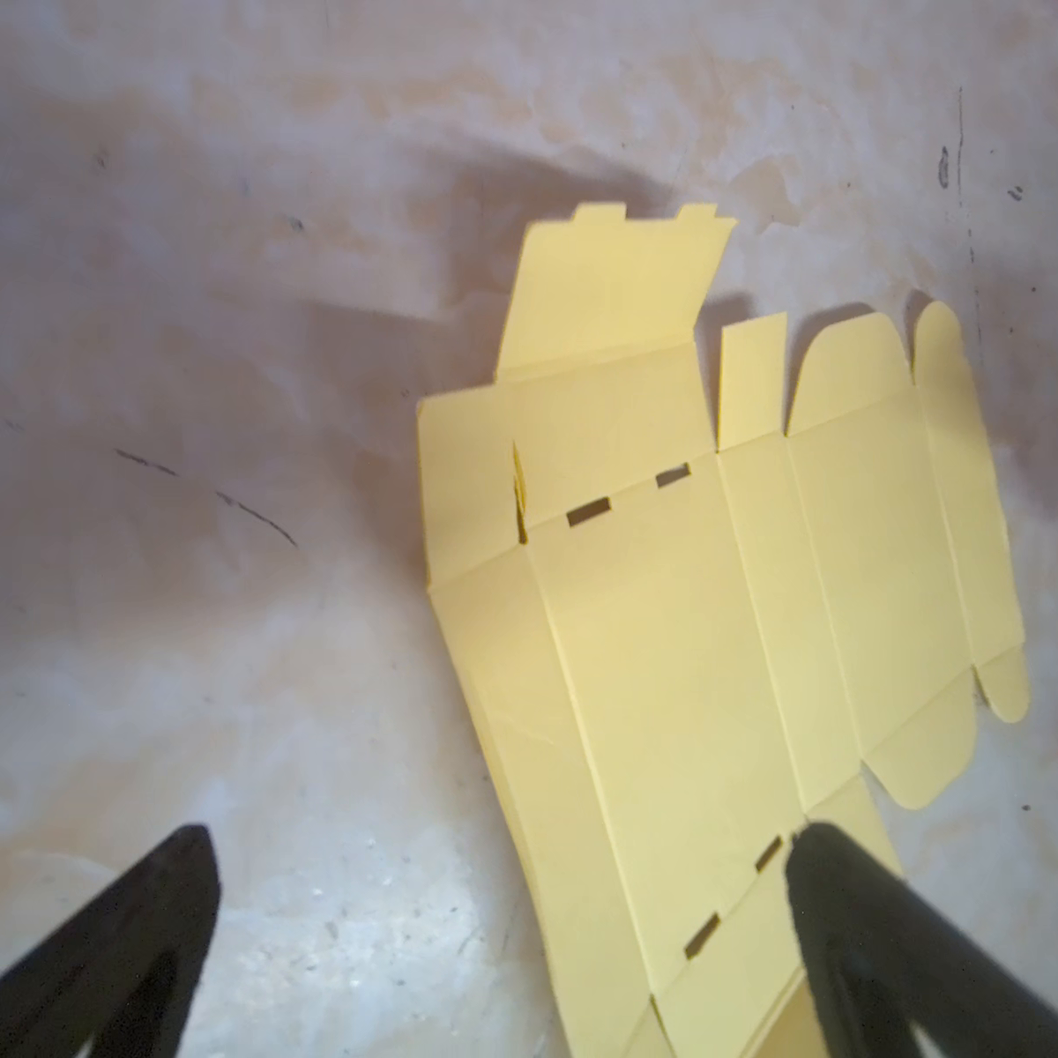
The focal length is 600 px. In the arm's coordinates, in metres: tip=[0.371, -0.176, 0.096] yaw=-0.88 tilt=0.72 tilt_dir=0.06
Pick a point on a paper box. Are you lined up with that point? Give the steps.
Paper box: pixel (700, 596)
Spot straight below the gripper: (362, 741)
Offset right in the picture: about 0.122 m
Offset up in the picture: about 0.036 m
Picture right, in the arm's axes = (cos(yaw), sin(yaw)) = (cos(-0.88), sin(-0.88)) = (0.637, -0.771)
Picture up, in the arm's axes = (-sin(yaw), cos(yaw)) = (0.771, 0.637)
Move = offset right * picture right + offset up * picture up = 0.122 * (0.637, -0.771) + 0.036 * (0.771, 0.637) = (0.105, -0.071) m
Target = tip + move = (0.371, -0.176) + (0.105, -0.071) = (0.476, -0.247) m
Length of the move = sqrt(0.105^2 + (-0.071)^2) = 0.127 m
Lined up (within 0.02 m)? 0.127 >= 0.02, so no
